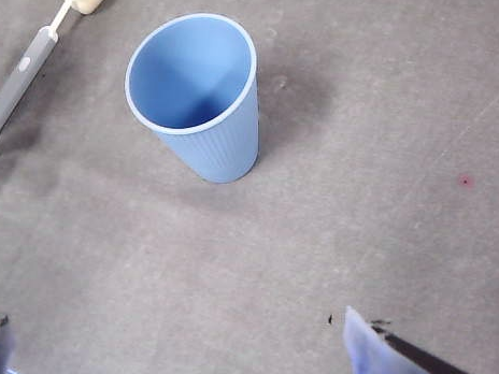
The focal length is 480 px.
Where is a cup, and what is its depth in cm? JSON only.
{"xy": [197, 98], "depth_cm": 37.1}
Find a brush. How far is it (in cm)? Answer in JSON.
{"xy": [19, 81], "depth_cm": 46.0}
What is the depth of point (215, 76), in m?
0.353
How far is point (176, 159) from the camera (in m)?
0.402
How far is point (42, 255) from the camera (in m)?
0.410
